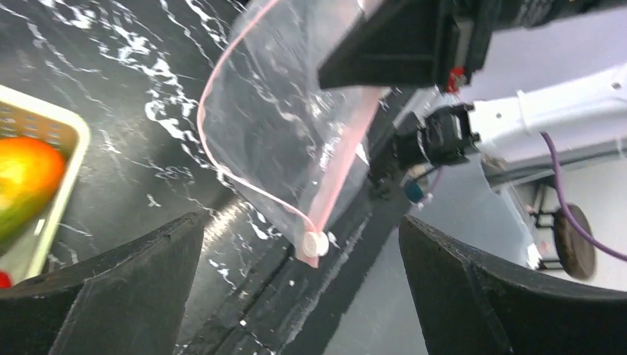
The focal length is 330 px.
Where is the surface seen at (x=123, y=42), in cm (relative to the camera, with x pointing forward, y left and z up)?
(34.7, 20.4, 14.4)

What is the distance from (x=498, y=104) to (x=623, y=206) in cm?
220.6

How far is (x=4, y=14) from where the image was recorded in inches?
11.33

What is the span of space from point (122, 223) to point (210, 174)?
0.105 metres

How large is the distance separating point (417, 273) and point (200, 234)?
0.091 meters

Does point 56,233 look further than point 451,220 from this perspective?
No

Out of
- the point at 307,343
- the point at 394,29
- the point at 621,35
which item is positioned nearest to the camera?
the point at 394,29

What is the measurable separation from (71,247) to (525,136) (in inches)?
20.94

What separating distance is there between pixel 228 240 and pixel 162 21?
266mm

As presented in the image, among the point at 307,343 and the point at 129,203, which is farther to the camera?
the point at 307,343

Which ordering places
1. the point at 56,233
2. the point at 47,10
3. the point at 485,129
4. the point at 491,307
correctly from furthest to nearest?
the point at 485,129, the point at 47,10, the point at 56,233, the point at 491,307

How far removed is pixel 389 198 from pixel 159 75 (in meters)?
0.389

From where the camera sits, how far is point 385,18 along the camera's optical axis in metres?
0.197

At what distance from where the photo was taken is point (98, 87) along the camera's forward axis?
324 millimetres

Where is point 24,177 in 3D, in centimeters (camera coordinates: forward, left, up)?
(23.0, 20.8, 0.0)

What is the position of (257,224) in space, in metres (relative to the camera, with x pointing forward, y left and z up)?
(0.406, 0.068, -0.058)

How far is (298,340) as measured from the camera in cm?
40.9

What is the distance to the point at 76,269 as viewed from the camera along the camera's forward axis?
0.265ft

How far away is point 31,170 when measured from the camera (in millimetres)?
234

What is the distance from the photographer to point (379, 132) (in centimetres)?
58.9

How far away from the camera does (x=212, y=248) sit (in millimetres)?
365

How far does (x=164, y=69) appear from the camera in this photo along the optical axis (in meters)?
0.370

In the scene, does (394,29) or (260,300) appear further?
(260,300)
